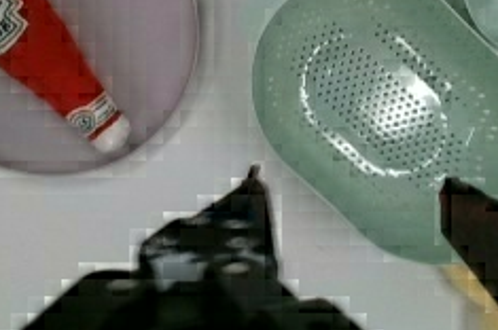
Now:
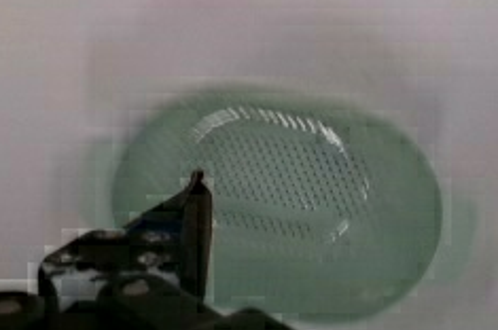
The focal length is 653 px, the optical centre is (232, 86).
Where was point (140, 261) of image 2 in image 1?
on the gripper
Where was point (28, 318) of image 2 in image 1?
on the gripper
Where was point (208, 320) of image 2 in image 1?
on the gripper
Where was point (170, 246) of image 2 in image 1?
on the gripper
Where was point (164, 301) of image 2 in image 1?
on the gripper
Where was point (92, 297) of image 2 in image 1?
on the gripper
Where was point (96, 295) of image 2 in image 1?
on the gripper
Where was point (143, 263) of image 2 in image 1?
on the gripper
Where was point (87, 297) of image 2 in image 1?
on the gripper
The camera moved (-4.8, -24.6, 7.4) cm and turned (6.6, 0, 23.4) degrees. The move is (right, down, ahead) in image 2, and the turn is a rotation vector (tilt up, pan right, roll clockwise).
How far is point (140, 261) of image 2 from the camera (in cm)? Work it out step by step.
Match in image 1: it moves with the camera, so can't triangulate
Depth by eye ~ 11.7 cm
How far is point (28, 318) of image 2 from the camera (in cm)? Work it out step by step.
Match in image 1: it moves with the camera, so can't triangulate
Depth by eye ~ 9.4 cm
